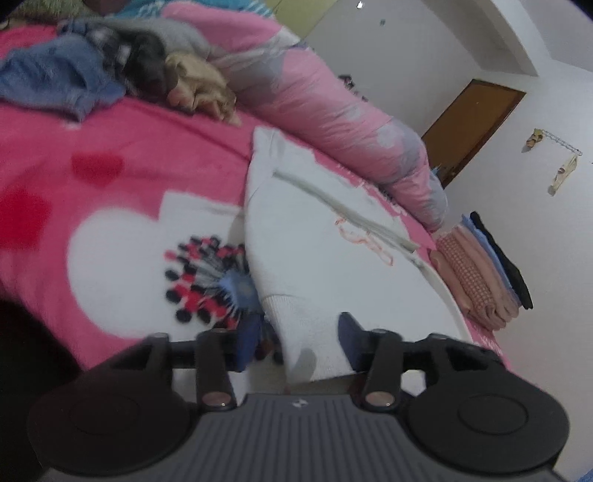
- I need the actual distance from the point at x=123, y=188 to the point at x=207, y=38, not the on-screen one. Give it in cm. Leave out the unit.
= 57.5
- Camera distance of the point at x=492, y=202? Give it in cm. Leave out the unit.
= 162.3
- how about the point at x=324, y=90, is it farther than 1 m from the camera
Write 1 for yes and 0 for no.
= 0
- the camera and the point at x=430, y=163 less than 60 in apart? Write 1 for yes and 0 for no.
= 0
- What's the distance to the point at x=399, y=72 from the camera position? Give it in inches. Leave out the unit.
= 86.8
